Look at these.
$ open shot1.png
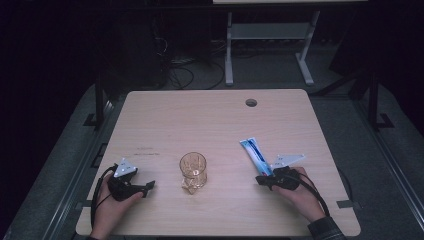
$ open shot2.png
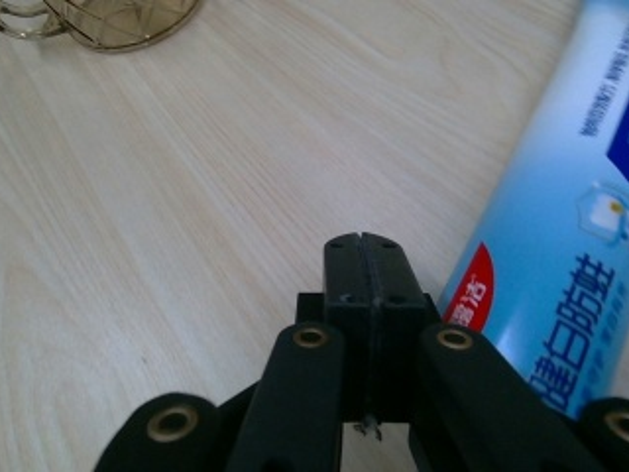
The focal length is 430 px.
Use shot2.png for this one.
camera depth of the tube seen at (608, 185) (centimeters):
11.0
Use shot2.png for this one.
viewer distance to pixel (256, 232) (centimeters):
14.2
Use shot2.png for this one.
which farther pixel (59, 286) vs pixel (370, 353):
pixel (59, 286)
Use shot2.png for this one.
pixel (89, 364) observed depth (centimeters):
12.9
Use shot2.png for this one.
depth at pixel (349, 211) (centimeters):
14.1
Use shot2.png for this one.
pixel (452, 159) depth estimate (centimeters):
14.4
